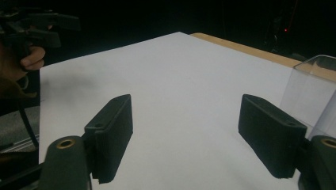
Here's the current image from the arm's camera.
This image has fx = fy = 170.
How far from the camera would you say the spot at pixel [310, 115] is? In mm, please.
186
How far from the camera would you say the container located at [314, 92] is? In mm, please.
174
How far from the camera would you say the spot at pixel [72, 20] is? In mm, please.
338
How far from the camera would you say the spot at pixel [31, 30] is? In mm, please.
263
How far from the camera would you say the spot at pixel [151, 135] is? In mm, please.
253
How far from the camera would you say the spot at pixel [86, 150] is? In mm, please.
65
